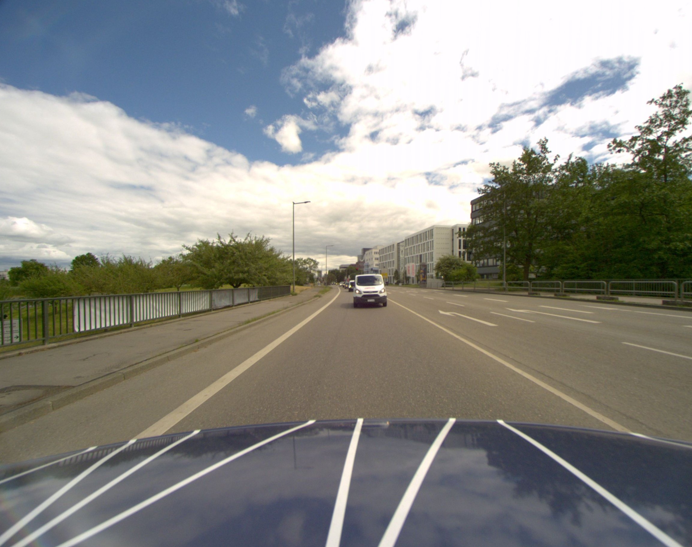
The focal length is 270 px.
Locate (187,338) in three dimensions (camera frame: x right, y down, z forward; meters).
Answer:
(-4.40, 1.84, 7.83)

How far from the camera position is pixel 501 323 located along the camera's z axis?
368 inches

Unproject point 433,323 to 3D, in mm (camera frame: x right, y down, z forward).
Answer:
(3336, 1886, 10091)

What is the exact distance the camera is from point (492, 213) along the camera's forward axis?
31009mm

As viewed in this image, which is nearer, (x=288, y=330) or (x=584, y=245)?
(x=288, y=330)

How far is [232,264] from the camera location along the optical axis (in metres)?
24.9

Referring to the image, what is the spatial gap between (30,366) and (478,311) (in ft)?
47.8

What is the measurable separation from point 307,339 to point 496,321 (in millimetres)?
7055

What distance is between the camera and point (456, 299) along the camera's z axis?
20.6 m

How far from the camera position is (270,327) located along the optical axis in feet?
33.4

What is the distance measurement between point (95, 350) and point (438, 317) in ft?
36.1

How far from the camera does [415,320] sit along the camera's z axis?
35.2 feet

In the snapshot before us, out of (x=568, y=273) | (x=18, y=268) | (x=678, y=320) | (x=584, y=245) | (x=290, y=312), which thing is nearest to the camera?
(x=678, y=320)

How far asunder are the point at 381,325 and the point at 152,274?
35.2 m

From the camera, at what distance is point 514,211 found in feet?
87.7

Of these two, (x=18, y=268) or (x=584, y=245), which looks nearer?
(x=584, y=245)

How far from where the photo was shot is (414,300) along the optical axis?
2051 centimetres

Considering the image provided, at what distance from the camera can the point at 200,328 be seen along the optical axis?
9549 mm

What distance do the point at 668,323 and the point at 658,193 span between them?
15.1m

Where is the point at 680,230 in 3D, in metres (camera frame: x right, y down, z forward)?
(24.77, -3.15, 18.84)

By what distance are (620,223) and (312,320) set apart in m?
29.7

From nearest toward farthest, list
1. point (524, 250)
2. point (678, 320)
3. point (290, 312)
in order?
point (678, 320) → point (290, 312) → point (524, 250)

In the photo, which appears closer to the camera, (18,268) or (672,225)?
(672,225)
